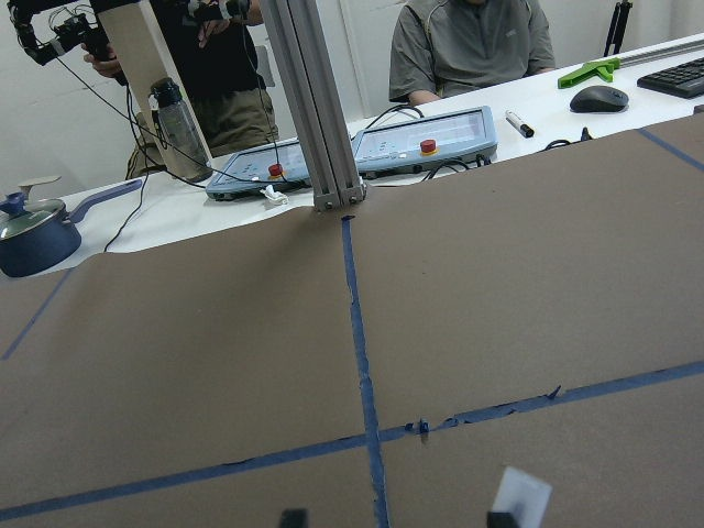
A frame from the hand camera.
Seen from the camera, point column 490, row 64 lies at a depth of 60 inches.
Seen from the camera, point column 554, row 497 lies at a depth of 12 inches.
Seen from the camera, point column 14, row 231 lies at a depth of 38 inches.
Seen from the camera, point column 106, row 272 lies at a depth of 27 inches.
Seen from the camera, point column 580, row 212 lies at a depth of 21 inches.
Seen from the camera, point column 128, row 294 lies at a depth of 25 inches.
